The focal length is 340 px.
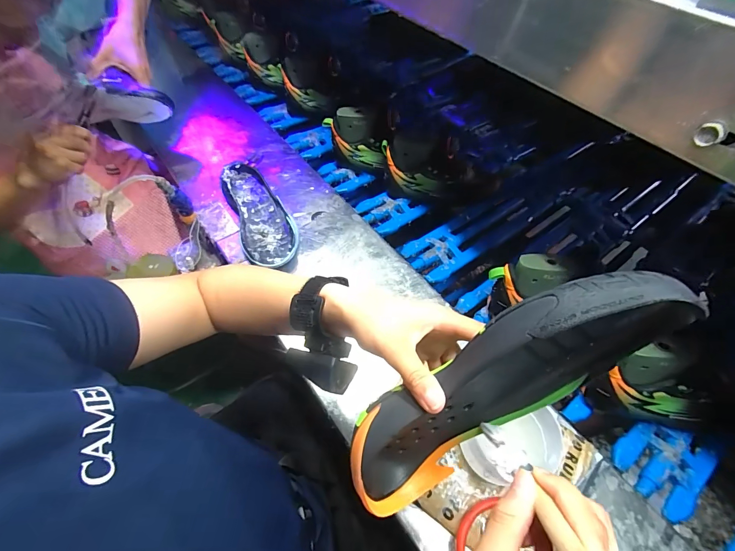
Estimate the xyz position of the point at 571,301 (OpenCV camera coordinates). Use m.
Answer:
(0.110, 0.014, 0.185)

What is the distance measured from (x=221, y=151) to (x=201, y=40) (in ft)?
1.96

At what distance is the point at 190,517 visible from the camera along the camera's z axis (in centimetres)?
20.1

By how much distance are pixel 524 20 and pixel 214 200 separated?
55.9cm

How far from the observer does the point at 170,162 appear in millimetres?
715

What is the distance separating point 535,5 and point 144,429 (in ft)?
1.41

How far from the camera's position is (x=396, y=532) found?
49.1 centimetres

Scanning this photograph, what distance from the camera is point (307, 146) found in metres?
0.84

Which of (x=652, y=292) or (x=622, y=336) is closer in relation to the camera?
(x=652, y=292)

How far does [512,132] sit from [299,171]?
2.013ft

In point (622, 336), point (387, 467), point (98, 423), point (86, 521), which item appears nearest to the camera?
point (86, 521)

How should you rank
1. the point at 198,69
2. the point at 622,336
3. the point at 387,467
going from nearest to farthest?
the point at 622,336 → the point at 387,467 → the point at 198,69

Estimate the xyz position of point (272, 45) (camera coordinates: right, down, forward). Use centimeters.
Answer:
(-24.7, -59.7, 89.2)

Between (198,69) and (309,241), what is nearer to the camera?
(309,241)

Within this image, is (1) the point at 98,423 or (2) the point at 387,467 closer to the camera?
(1) the point at 98,423

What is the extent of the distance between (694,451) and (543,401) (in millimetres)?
404

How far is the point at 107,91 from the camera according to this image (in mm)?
604

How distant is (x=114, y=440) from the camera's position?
0.630ft

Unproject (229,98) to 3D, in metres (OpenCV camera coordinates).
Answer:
(-0.364, -0.467, 0.908)

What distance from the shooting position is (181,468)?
0.21m

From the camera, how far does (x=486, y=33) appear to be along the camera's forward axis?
1.082 ft

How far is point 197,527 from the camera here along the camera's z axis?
0.659 ft

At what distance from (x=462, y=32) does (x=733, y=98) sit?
235 mm
